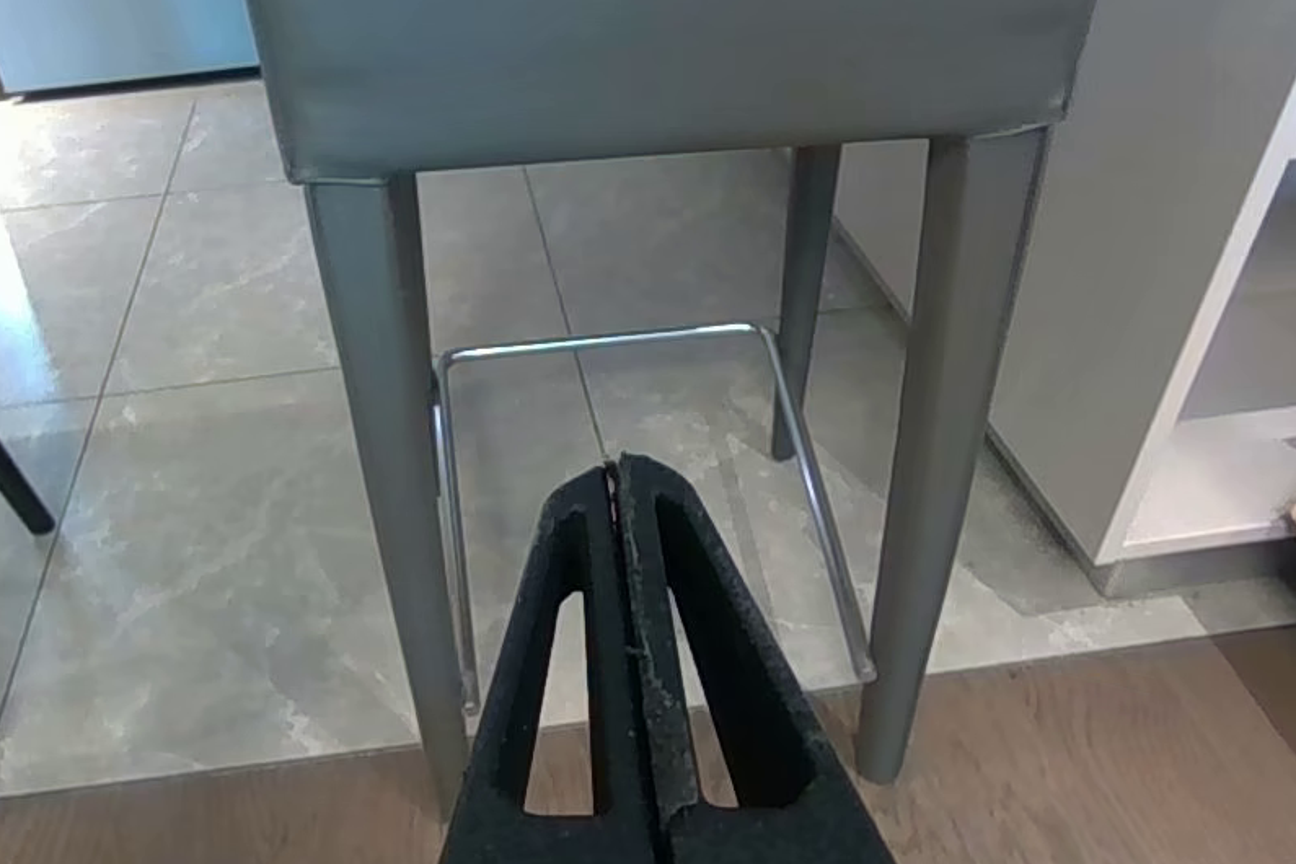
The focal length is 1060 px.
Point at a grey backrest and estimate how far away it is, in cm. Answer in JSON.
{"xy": [465, 54], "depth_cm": 46.4}
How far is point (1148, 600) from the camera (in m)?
0.953
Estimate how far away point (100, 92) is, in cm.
209.1
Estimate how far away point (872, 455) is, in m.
1.123
